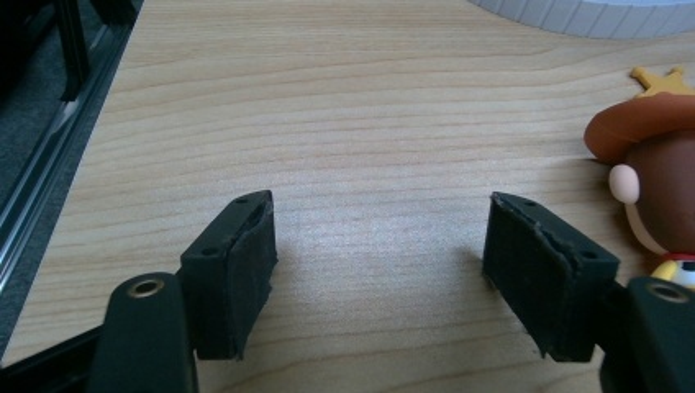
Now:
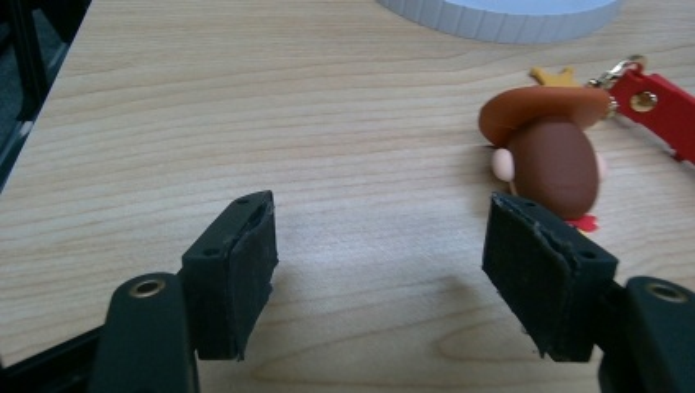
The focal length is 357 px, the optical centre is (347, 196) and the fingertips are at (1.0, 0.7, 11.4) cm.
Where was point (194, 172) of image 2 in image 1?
[262, 178]
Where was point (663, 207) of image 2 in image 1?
out of view
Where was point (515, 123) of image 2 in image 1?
[639, 136]
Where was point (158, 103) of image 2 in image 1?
[221, 100]
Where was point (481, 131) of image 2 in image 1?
[585, 143]
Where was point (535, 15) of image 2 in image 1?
[639, 6]
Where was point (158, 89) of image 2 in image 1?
[220, 83]
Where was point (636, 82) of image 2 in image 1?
out of view
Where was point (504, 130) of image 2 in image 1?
[621, 143]
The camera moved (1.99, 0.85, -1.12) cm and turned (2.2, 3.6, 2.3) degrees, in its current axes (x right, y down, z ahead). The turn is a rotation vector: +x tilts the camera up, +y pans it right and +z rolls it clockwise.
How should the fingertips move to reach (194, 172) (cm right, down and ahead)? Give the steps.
Match in image 1: (262, 178)
Lens distortion: small
Corrected for the turn = (262, 178) rotated by (-2.2, -3.6, -2.3) degrees = (238, 195)
Disparity in x = 238 - 194 = 44 px
Pixels from centre = 238 - 347 = -109 px
Depth = (focal length * move right - pixels from centre * move ahead) / disparity = (357 * 1.99 - (-109) * (-1.12)) / 44 = (710.43 - 122.08) / 44 = 588.35 / 44 = 13.4 cm
Right of the camera = (x - centre x) * depth / focal length = (194 - 347) * 13.4 / 357 = -5.7 cm
Down from the camera = (y - centre y) * depth / focal length = (172 - 196) * 13.4 / 357 = -0.9 cm
From the fingertips = (right, down, depth) - fingertips = (-5.7, -0.9, 13.4) - (1.0, 0.7, 11.4) = (-6.7, -1.6, 2.0) cm
If I closed now, would that point be between the fingertips? no
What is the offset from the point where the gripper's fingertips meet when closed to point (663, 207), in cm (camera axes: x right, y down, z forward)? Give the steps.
Match in image 1: out of view, so can't triangulate
Depth ≈ 13.0 cm
Right of the camera = (x - centre x) * depth / focal length = (663 - 347) * 13.0 / 357 = 11.5 cm
Down from the camera = (y - centre y) * depth / focal length = (207 - 196) * 13.0 / 357 = 0.4 cm
From the fingertips = (right, down, depth) - fingertips = (11.5, 0.4, 13.0) - (1.0, 0.7, 11.4) = (10.5, -0.3, 1.6) cm
If I closed now, would that point be between the fingertips? no
